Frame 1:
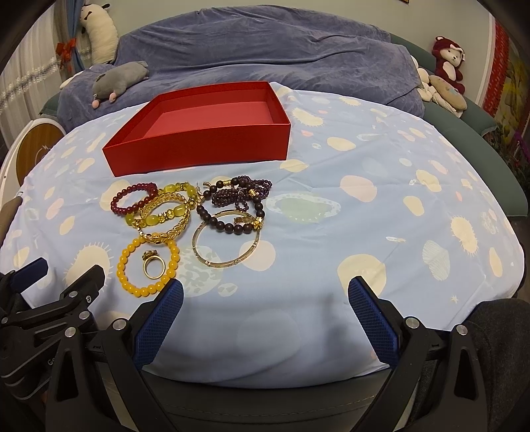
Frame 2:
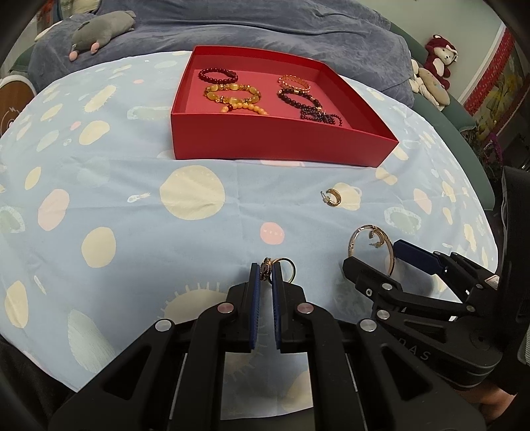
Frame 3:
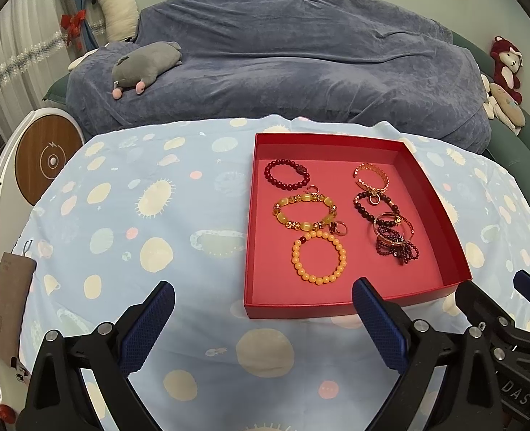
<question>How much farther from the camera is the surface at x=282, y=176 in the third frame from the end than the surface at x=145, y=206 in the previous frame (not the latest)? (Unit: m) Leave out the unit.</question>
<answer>0.086</answer>
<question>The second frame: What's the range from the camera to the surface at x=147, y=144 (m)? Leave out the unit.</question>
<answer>0.169</answer>
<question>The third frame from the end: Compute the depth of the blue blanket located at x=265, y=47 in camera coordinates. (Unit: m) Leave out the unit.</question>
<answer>0.927</answer>
